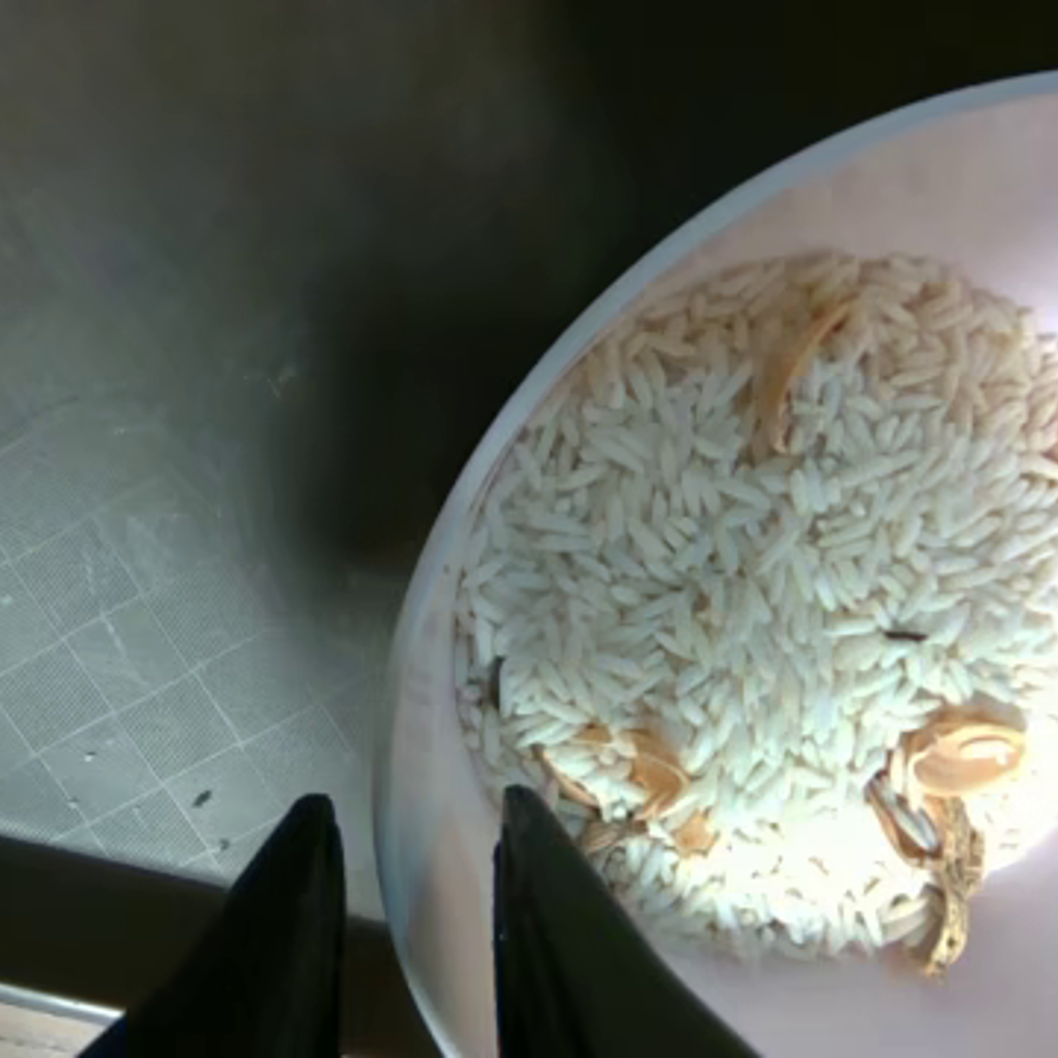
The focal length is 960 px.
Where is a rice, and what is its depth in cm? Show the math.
Location: (794, 589)
Opposite edges: (767, 953), (834, 250)
Apparent span = √((834 − 767)² + (953 − 250)²) = 706 px
Physical span ≈ 8.8 cm
Distance from the camera = focal length × physical span ÷ apparent span = 960 × 8.8 ÷ 706 = 12.0 cm
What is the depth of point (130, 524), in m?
0.124
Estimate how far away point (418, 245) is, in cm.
11.8
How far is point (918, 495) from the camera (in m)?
0.112
